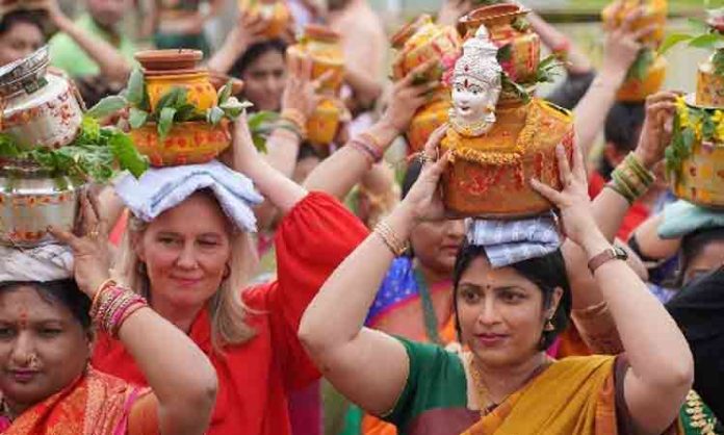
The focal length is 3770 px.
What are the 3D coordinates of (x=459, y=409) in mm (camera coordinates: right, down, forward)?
(238, 470, 9250)

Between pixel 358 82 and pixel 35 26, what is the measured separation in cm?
264

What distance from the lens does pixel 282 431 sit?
10469 mm

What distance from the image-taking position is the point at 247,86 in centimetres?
1658

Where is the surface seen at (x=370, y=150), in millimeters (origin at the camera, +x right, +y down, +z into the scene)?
(27, -205, 11516)

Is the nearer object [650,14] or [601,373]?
[601,373]

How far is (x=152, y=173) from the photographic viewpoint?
10.4 metres

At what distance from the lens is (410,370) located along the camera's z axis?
9.36 metres

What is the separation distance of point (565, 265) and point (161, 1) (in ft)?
40.1

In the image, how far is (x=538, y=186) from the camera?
29.7ft

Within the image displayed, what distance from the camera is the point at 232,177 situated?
10.4m

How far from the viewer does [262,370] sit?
1041 centimetres

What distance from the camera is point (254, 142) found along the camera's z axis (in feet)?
37.9

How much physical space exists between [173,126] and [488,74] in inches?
56.9

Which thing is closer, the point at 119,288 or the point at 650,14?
the point at 119,288

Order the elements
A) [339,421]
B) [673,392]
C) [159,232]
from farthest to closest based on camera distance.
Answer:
[339,421], [159,232], [673,392]

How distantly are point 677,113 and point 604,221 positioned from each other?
1.26ft

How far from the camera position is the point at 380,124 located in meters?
11.6

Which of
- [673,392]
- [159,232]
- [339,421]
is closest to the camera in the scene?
[673,392]

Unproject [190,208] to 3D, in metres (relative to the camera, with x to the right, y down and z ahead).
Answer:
(-0.47, -0.02, 10.37)

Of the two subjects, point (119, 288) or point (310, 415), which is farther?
point (310, 415)

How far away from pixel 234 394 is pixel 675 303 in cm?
123

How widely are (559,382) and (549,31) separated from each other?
712 centimetres
